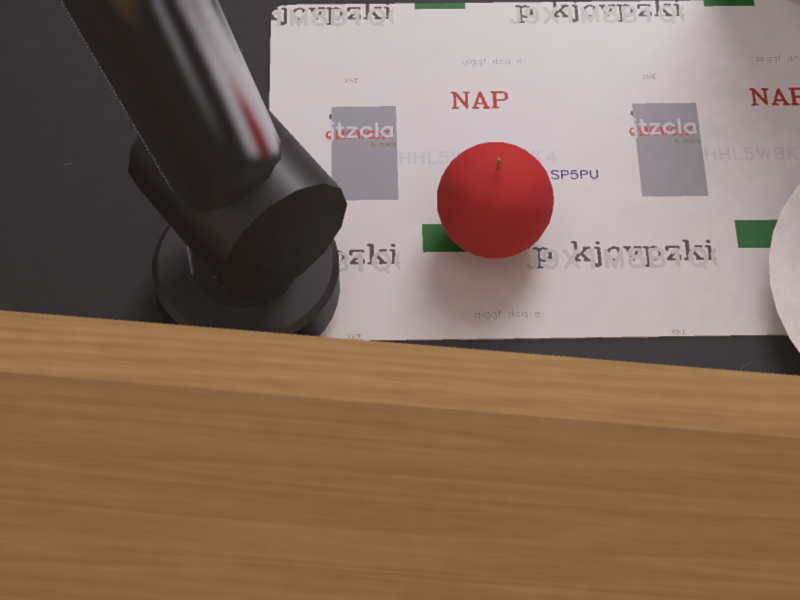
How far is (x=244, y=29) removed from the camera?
131.7 cm

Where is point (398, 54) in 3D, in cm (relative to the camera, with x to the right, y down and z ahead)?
(-0.1, -17.2, 130.5)

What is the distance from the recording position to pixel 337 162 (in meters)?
1.255

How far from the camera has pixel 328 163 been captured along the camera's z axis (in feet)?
4.116

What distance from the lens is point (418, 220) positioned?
1231 millimetres

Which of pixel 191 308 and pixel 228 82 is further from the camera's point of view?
pixel 191 308

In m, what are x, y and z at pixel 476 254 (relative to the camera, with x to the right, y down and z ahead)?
(0.049, -0.029, 1.191)

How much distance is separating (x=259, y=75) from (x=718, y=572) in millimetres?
766

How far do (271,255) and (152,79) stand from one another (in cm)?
18.6

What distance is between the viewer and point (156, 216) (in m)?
1.232

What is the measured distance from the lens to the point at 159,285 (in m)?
1.161

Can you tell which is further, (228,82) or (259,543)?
(228,82)

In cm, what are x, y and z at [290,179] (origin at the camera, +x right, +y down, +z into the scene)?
(-6.2, -6.8, 105.3)

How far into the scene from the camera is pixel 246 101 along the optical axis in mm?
993

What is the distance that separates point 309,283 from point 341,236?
0.233ft

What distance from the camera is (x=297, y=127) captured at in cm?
127.0

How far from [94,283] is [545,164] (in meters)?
0.311

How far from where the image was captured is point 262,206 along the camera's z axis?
1043mm

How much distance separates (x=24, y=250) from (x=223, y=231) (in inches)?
8.65

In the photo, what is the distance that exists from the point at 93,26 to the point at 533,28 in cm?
50.0

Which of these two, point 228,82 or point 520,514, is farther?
point 228,82

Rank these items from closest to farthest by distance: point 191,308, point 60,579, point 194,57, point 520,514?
point 520,514
point 60,579
point 194,57
point 191,308

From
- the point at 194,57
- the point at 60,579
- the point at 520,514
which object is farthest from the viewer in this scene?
the point at 194,57
